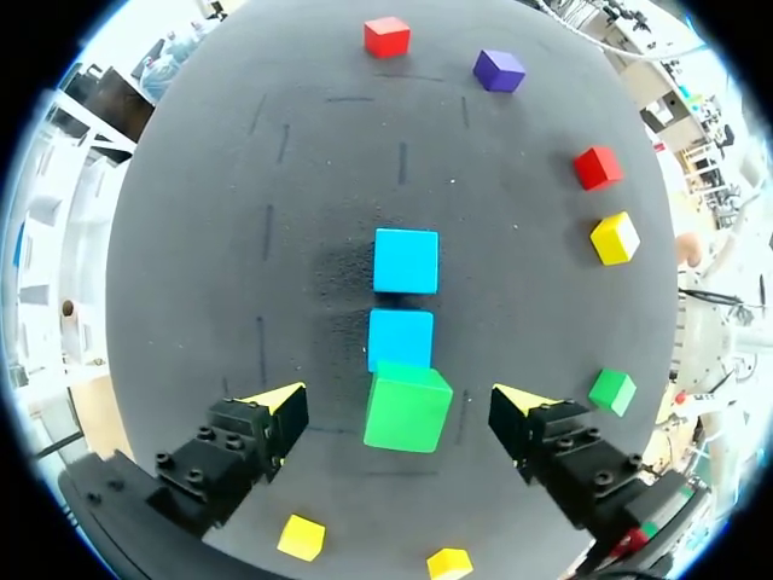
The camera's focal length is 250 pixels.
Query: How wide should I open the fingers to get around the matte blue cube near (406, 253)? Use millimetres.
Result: The matte blue cube near (406, 253) has a width of 30 mm.
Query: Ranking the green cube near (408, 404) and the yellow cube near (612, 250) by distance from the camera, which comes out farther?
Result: As for the green cube near (408, 404) and the yellow cube near (612, 250), the farther away is the yellow cube.
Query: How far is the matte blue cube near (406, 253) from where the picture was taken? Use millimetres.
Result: The distance from the camera to the matte blue cube near (406, 253) comes out to 119 mm.
